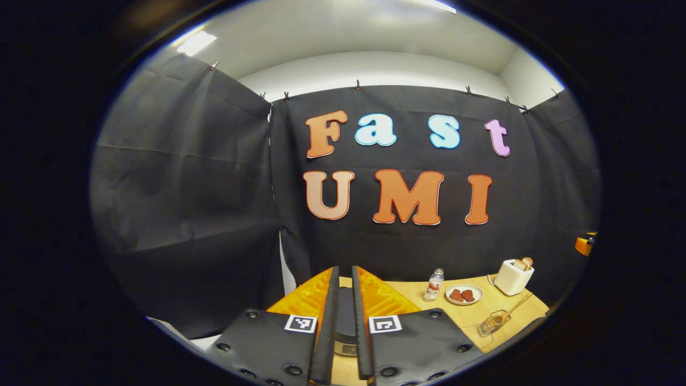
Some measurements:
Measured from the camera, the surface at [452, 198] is 77.3 cm away.
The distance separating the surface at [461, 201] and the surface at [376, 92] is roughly 89.7 cm.
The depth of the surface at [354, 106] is 92.8 cm.
